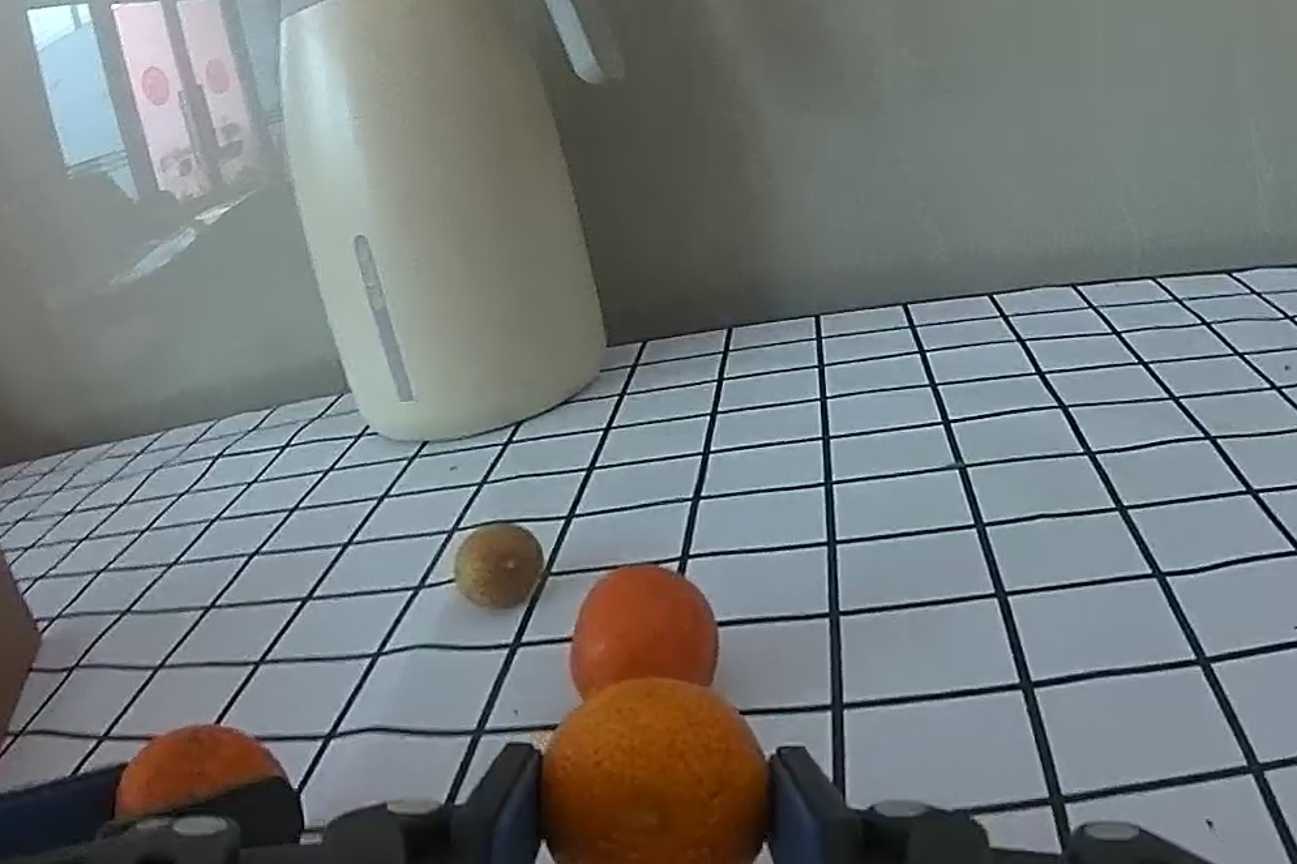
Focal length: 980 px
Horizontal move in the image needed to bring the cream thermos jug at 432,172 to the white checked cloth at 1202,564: right.
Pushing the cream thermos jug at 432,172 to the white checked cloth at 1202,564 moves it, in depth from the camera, closer
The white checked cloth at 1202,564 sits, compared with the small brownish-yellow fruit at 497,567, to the right in the photo.
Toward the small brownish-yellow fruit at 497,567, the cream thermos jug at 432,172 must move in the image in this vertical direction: down.
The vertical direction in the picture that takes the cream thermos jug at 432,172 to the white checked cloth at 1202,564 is down.
